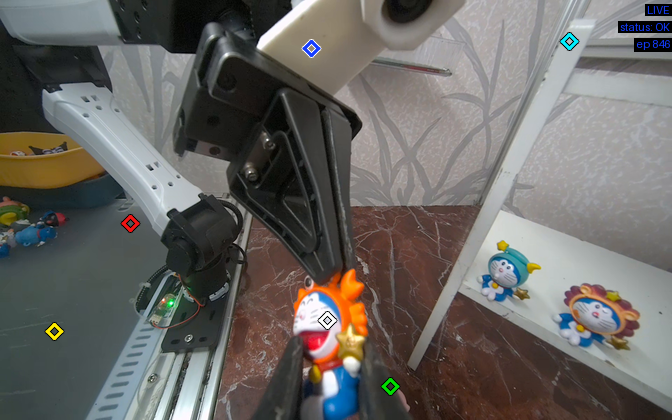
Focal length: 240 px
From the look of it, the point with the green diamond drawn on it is 66 mm from the camera.
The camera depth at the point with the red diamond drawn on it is 524 mm.
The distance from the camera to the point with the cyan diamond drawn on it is 137 mm.
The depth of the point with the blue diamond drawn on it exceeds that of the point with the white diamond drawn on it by 30 mm.
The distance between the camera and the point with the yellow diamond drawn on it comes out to 325 mm.
